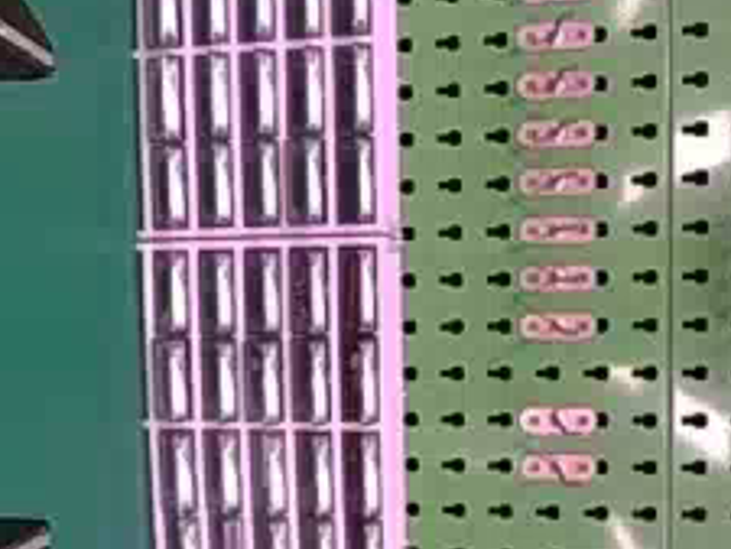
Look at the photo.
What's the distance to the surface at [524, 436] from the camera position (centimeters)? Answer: 74.2
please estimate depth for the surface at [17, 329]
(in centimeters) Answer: 46.8
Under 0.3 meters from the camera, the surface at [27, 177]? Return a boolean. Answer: False
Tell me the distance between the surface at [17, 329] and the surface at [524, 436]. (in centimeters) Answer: 50.5
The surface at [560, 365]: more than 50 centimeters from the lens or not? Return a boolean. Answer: True
